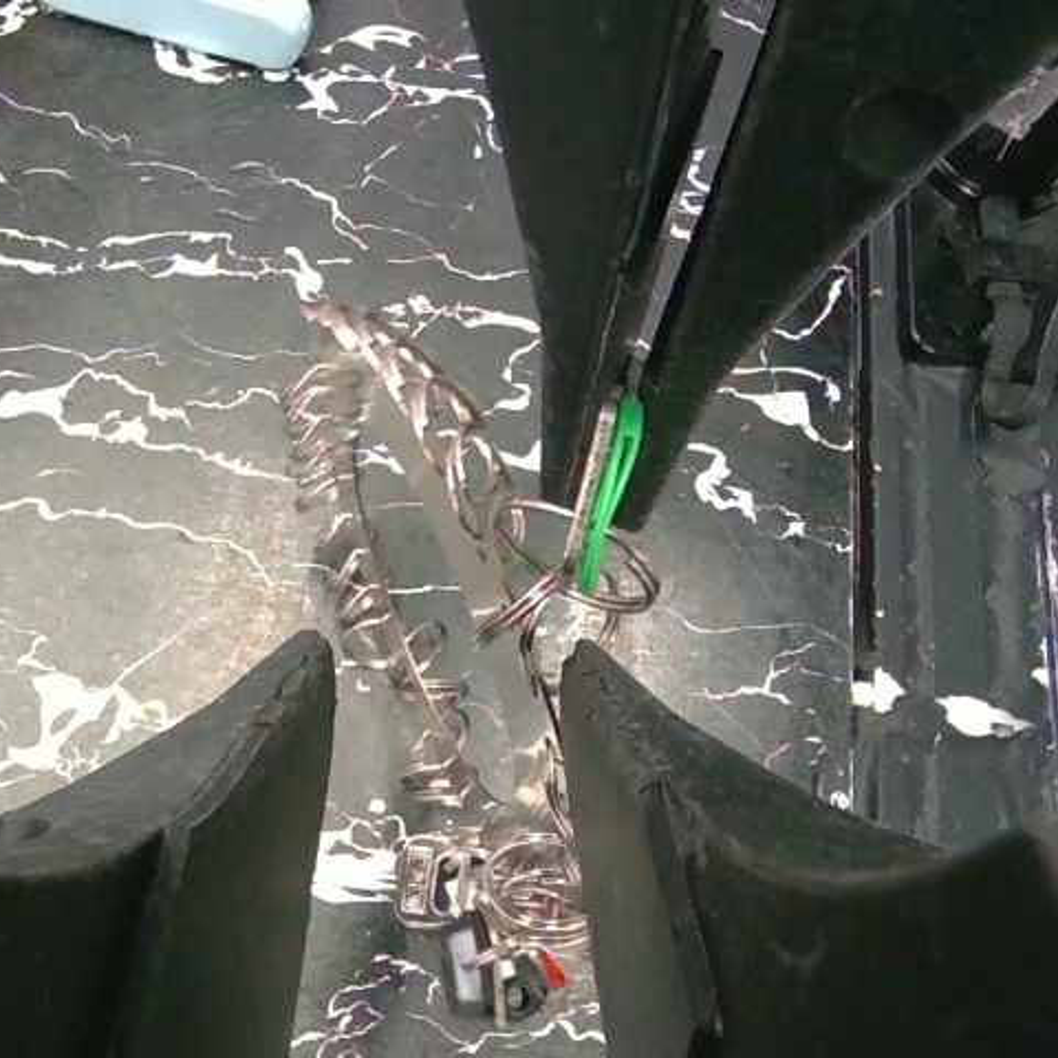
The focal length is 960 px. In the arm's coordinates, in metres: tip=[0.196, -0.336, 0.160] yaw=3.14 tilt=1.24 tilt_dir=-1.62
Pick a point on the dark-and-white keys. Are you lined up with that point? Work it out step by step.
Dark-and-white keys: at (501, 970)
Going straight down, the gripper lands at: (391, 768)
Error right in the image ≈ 0.031 m
Error up in the image ≈ -0.055 m
Image right, in the arm's axes = (cos(yaw), sin(yaw)) = (cos(3.14), sin(3.14)) = (-1.000, 0.002)
Image up, in the arm's axes = (-sin(yaw), cos(yaw)) = (-0.002, -1.000)
Move = error right × image right + error up × image up = 0.031 × (-1.000, 0.002) + (-0.055) × (-0.002, -1.000) = (-0.031, 0.055) m
Goal = tip + move = (0.196, -0.336) + (-0.031, 0.055) = (0.165, -0.281) m
Length of the move = √((-0.031)² + 0.055²) = 0.063 m
Lined up (within 0.02 m)? 0.063 ≥ 0.02, so no
